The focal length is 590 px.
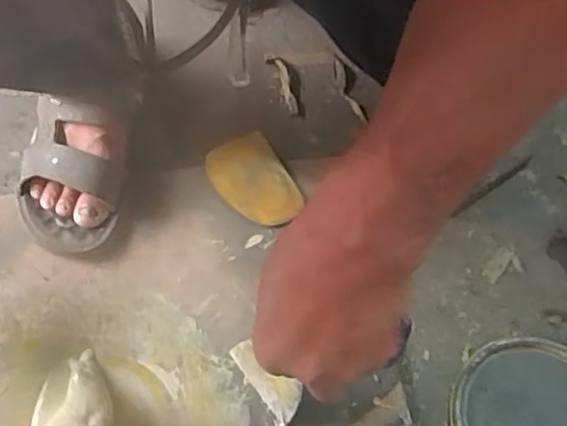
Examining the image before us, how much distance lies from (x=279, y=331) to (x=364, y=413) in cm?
21.8

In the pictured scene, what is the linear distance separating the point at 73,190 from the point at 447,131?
1.250 ft

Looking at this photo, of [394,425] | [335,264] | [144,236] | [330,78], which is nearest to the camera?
[335,264]

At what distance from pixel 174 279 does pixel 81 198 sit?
110mm

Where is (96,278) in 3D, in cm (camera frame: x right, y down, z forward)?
(-16.8, 5.9, 52.2)

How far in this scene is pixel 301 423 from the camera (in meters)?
0.481

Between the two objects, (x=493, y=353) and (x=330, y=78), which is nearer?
(x=493, y=353)

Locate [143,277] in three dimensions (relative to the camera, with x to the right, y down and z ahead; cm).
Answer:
(-12.6, 5.8, 52.6)

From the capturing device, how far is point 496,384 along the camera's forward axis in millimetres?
506

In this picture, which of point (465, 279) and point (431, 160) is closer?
point (431, 160)

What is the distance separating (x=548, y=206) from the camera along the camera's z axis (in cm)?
58.2

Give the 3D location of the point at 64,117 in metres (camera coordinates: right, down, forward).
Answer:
(-0.196, -0.084, 0.524)

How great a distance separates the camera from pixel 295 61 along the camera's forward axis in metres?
0.634

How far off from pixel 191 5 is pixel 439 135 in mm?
479

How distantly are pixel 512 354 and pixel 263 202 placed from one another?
0.851 ft

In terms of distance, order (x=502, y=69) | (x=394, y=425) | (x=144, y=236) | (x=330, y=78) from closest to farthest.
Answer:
(x=502, y=69) < (x=394, y=425) < (x=144, y=236) < (x=330, y=78)

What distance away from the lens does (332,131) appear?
60.5 centimetres

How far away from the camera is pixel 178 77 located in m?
0.615

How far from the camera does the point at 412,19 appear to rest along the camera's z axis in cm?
27.7

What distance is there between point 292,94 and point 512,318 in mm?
304

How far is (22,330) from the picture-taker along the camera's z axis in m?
0.499

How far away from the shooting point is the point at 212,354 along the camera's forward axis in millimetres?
501
